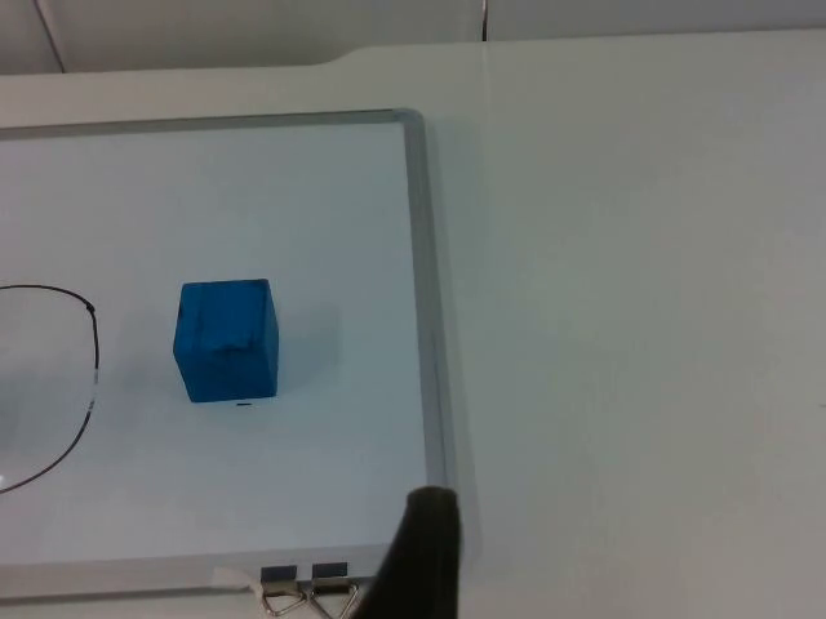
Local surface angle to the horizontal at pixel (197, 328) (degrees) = 0
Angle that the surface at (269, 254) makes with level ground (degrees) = 0
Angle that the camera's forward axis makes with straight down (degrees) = 42
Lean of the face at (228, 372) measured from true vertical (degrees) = 3
